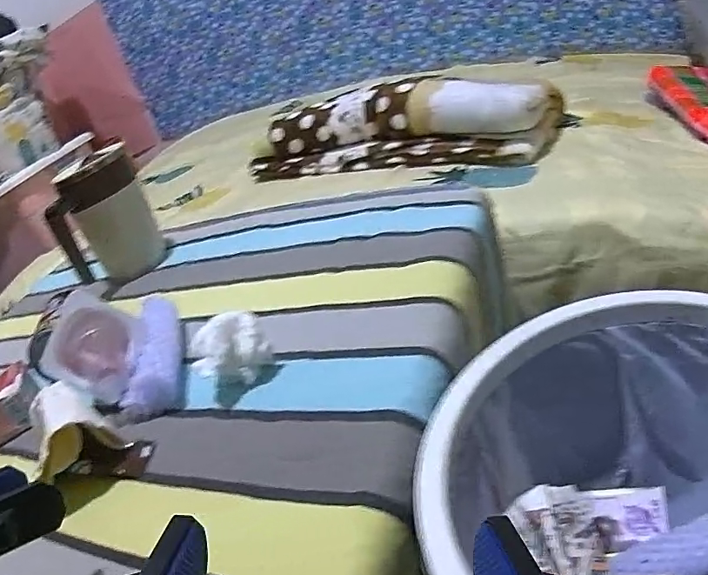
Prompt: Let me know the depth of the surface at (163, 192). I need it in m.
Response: about 1.135 meters

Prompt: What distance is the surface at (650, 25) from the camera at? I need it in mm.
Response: about 1169 millimeters

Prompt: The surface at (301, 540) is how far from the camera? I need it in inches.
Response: about 8.2 inches

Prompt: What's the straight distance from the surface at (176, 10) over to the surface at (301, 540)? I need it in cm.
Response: about 167.1 centimeters

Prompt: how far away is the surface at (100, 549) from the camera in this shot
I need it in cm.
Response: about 23.0 centimeters

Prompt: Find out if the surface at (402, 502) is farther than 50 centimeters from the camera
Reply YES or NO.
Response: NO

